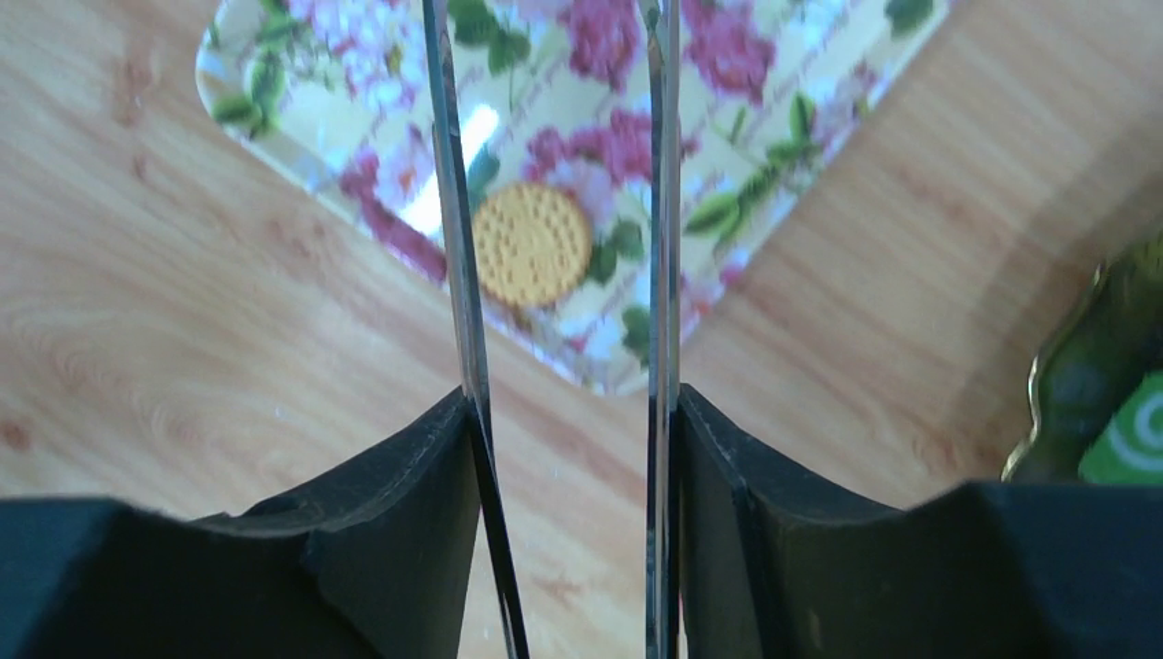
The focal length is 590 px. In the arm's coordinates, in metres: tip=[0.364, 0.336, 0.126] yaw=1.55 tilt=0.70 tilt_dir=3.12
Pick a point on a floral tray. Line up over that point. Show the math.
Floral tray: at (313, 69)
Going straight down, the gripper lands at: (565, 327)
Error right in the image ≈ -0.098 m
Error up in the image ≈ 0.104 m
Image right, in the arm's axes = (cos(yaw), sin(yaw)) = (cos(1.55), sin(1.55)) = (0.021, 1.000)
Image up, in the arm's axes = (-sin(yaw), cos(yaw)) = (-1.000, 0.021)
Move = error right × image right + error up × image up = -0.098 × (0.021, 1.000) + 0.104 × (-1.000, 0.021) = (-0.106, -0.096) m
Goal = tip + move = (0.364, 0.336) + (-0.106, -0.096) = (0.258, 0.240) m
Distance to move = √((-0.106)² + (-0.096)²) = 0.143 m
Lined up before the move (within 0.02 m)? 0.143 ≥ 0.02, so no
